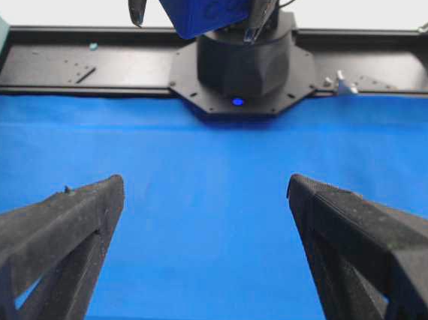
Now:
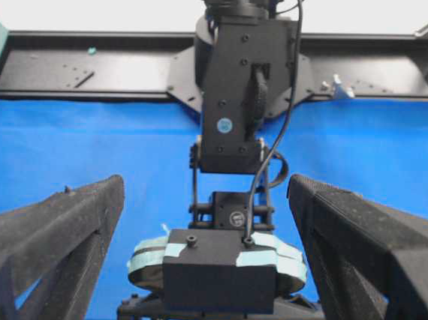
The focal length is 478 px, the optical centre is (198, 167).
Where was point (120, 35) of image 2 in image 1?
[122, 30]
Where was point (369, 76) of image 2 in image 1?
[372, 72]
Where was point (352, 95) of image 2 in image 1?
[356, 91]
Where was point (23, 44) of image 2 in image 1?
[24, 39]
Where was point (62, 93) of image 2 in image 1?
[64, 88]
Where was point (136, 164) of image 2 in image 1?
[138, 160]
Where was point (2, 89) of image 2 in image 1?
[3, 85]
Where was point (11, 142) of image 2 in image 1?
[12, 138]
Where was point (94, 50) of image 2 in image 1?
[95, 46]
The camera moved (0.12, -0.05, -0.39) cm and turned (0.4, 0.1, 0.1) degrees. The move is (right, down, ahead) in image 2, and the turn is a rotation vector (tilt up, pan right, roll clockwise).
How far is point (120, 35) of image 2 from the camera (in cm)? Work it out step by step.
In image 1: (122, 30)
Lens distortion: small
Corrected for the turn = (122, 30) rotated by (-0.4, -0.1, -0.1) degrees = (121, 34)
Disparity in x = 121 - 120 = 1 px, too small to triangulate
Depth by eye ≈ 76.4 cm
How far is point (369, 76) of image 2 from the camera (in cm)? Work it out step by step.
In image 1: (372, 72)
Lens distortion: small
Corrected for the turn = (372, 72) rotated by (-0.4, -0.1, -0.1) degrees = (371, 75)
Disparity in x = 371 - 369 = 2 px, too small to triangulate
Depth by eye ≈ 69.0 cm
